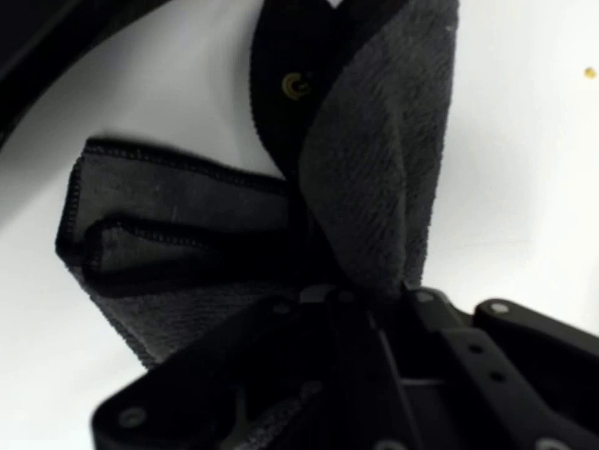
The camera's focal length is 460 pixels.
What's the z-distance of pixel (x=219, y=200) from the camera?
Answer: I'd say 17.8 cm.
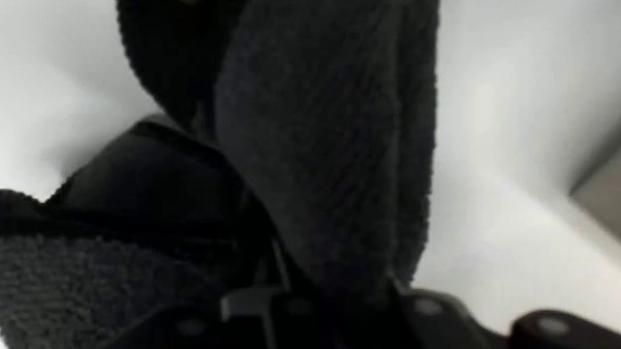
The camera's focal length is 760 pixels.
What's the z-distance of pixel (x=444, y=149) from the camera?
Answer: I'd say 25.8 cm.
